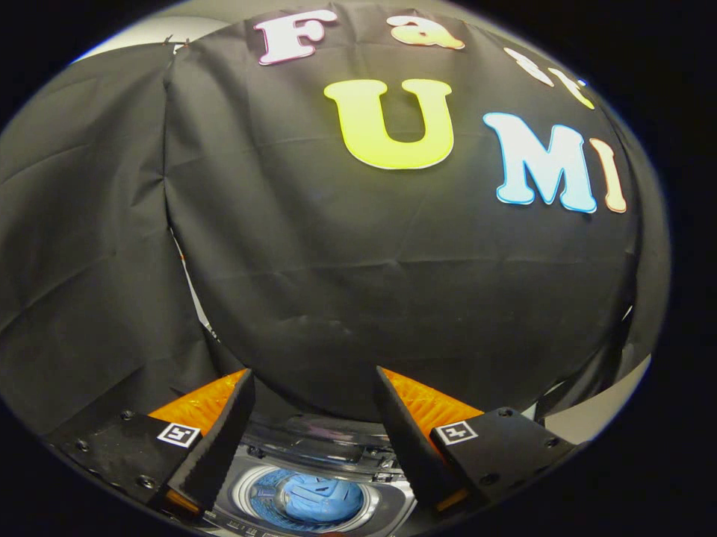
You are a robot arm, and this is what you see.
(1) From where the camera stands, is the point at column 432, row 328 or the point at column 133, row 329 closer? Use a full sentence.
Solution: Of the point at column 432, row 328 and the point at column 133, row 329, the camera is closer to the point at column 133, row 329.
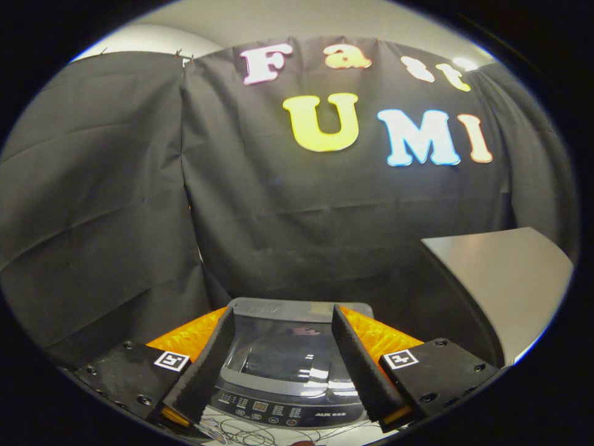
(2) From where the camera stands, is the point at column 418, row 174 or the point at column 342, row 295 closer? Use a full sentence.
Solution: Of the point at column 418, row 174 and the point at column 342, row 295, the camera is closer to the point at column 418, row 174.
